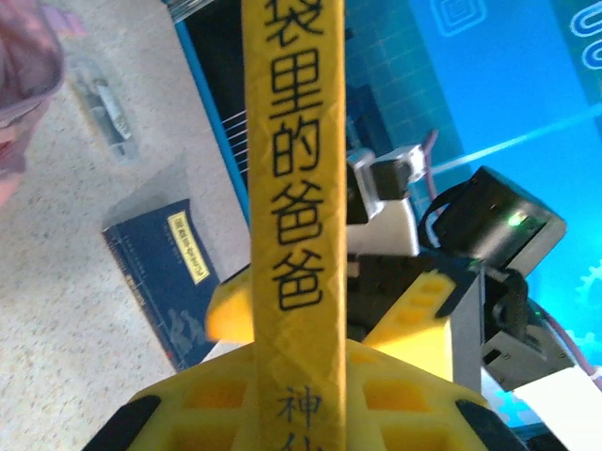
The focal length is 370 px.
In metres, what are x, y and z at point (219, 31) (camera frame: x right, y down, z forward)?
(-0.167, -0.397, 0.745)

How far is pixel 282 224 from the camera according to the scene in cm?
5.0

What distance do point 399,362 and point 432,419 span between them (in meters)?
0.019

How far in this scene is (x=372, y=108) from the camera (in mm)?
676

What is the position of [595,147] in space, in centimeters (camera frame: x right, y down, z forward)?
(47.3, -12.5, 58.1)

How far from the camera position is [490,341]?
25.5 centimetres

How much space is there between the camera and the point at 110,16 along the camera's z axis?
514 mm

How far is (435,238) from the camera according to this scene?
27.2cm

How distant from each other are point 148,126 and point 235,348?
334 millimetres

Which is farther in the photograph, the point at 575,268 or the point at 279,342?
the point at 575,268

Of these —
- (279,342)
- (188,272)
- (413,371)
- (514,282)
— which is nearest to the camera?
(279,342)

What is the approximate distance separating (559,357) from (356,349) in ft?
0.890

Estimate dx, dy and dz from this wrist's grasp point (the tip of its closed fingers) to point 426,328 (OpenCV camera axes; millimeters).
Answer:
(45, 4, 41)

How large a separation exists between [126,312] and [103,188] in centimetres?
13.7

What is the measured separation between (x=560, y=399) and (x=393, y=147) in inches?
18.55

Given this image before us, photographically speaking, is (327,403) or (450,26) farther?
(450,26)

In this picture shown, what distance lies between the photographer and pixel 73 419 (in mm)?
285

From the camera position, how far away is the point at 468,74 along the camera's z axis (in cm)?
61.8

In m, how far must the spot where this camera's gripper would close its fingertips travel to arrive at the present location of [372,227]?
0.136

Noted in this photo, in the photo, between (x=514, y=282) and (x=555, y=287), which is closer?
(x=514, y=282)

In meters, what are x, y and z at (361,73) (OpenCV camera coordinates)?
(0.112, -0.280, 0.675)

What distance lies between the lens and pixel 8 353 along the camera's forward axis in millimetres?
261

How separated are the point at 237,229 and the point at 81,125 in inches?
12.00

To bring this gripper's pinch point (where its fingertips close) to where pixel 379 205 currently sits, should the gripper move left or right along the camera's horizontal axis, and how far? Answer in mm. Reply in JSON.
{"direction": "right", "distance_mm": 44}

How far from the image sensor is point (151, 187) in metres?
0.471

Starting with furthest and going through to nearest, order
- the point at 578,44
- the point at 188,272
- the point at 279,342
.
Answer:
the point at 578,44, the point at 188,272, the point at 279,342

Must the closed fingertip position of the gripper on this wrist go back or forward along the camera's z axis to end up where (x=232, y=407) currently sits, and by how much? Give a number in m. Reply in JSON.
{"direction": "back", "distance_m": 0.020}
